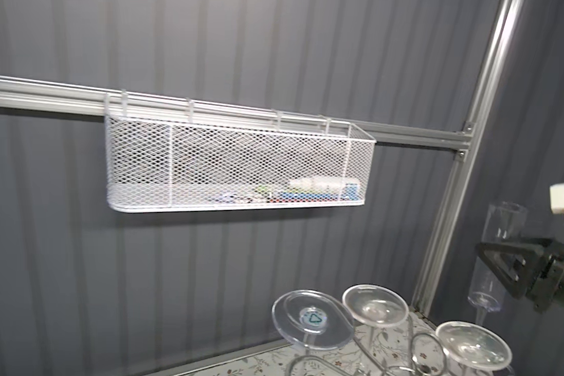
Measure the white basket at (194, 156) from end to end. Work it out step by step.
Actual size ~ 39.2 cm
Edge pixels: (106, 152), (372, 152)
Apparent size = 372 - 106 = 266 px
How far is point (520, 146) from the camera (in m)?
0.768
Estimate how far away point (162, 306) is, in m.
0.633
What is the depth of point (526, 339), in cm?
77.7
